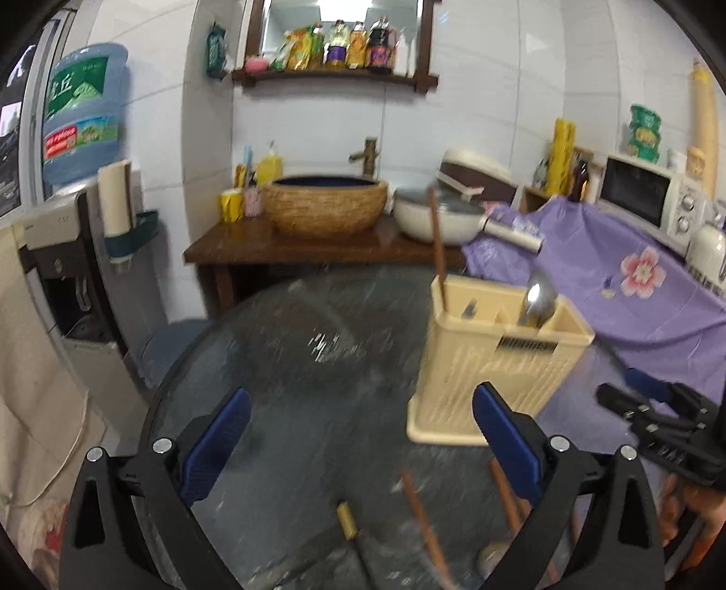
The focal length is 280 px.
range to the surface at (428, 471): 23.4 cm.
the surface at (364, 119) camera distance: 94.1 cm.
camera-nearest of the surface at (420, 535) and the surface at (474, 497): The surface at (420, 535).
